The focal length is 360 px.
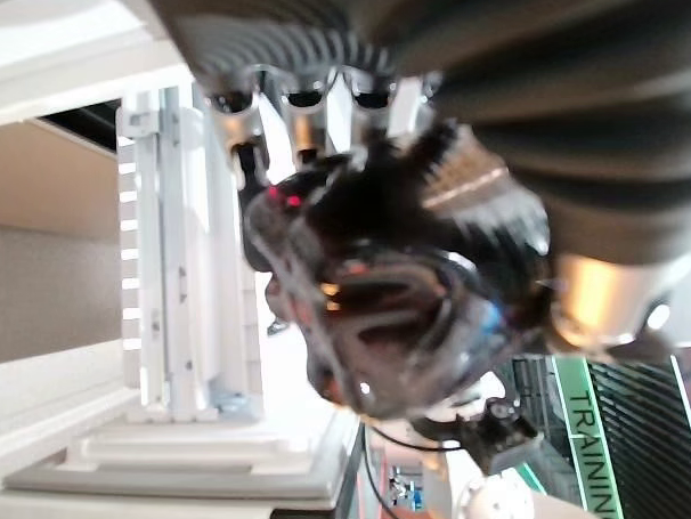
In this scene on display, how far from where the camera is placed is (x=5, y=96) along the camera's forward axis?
0.23 meters

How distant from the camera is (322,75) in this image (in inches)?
4.47

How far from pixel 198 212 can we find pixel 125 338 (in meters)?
0.13

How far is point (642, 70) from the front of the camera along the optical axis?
0.141 feet

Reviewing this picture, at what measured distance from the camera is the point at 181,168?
0.35 meters

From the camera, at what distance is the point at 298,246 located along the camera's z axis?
0.275 feet

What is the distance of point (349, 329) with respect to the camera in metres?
0.08

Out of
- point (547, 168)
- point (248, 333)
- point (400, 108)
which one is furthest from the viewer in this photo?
point (248, 333)

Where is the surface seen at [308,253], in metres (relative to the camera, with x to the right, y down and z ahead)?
(-0.008, -0.001, 0.081)

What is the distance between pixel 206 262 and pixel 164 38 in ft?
0.56

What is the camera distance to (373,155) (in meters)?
0.09

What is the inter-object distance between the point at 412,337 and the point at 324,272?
2.4cm

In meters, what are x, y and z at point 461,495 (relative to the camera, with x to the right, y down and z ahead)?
(0.077, 0.158, 0.228)

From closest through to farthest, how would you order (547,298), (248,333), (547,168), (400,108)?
(547,168) → (547,298) → (400,108) → (248,333)

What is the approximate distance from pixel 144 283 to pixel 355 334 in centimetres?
32.2

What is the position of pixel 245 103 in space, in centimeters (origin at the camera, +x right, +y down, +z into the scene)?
(-3.3, -5.2, 12.3)

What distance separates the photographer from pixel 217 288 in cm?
31.9

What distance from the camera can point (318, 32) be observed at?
6.7 cm

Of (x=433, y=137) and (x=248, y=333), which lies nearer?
(x=433, y=137)

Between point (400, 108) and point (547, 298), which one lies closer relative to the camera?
point (547, 298)

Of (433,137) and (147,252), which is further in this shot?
(147,252)

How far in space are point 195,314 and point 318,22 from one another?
0.29 m

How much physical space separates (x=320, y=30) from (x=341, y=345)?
0.06 metres
